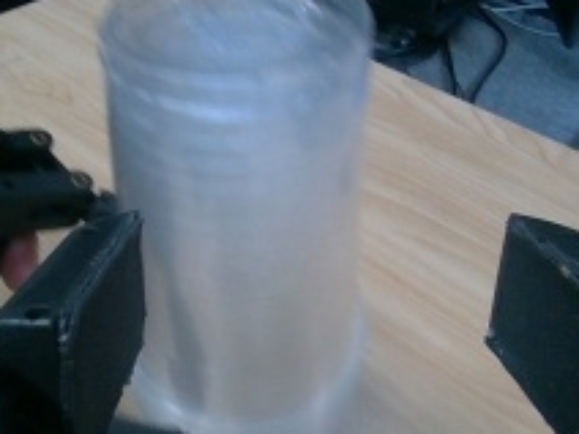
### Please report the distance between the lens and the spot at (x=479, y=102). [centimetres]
153.8 cm

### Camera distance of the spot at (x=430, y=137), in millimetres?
402 mm

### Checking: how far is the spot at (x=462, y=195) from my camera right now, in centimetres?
36.3 cm

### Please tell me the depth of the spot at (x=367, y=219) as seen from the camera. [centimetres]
34.4 cm

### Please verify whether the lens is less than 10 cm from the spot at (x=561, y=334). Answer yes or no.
Yes

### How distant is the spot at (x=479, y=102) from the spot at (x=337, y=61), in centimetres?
152.8 cm

